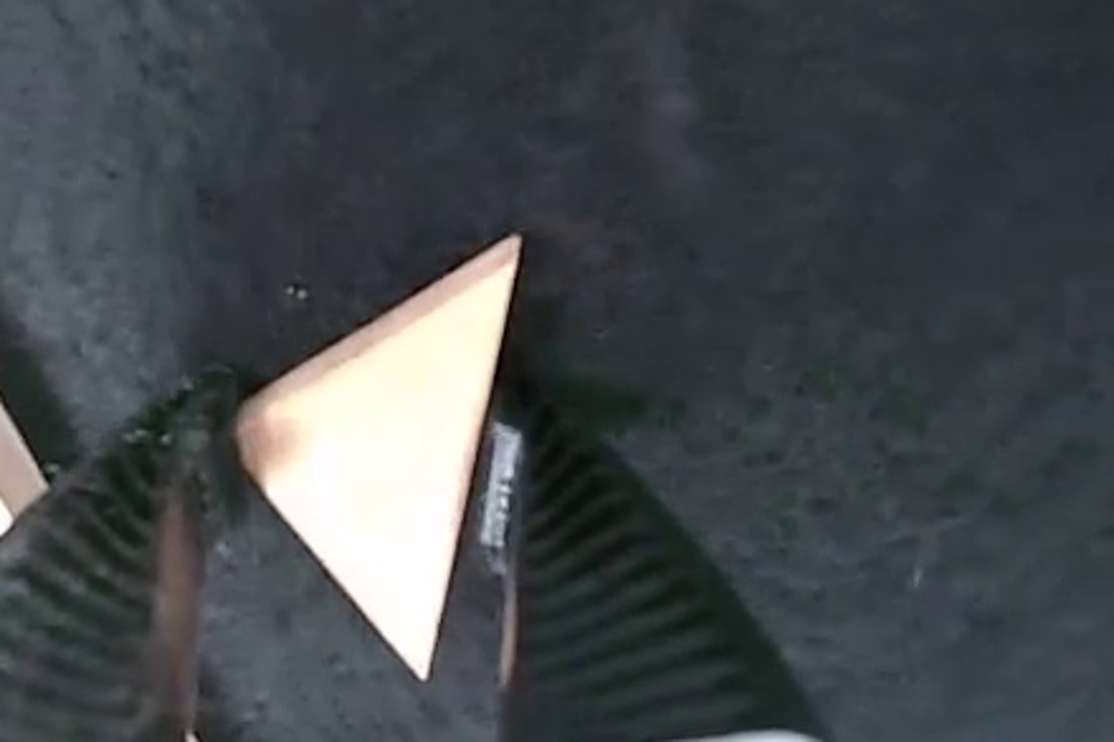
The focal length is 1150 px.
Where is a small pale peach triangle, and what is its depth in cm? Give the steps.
Pixel: (383, 434)
Opposite edges: (247, 407), (474, 458)
Span in pixels = √((474 − 247)² + (458 − 407)²) = 233 px
Actual span ≈ 2.2 cm
Depth = focal length × actual span / span in pixels = 1150 × 2.2 / 233 = 10.9 cm
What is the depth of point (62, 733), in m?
0.081
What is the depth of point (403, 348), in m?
0.104
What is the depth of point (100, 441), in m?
0.115
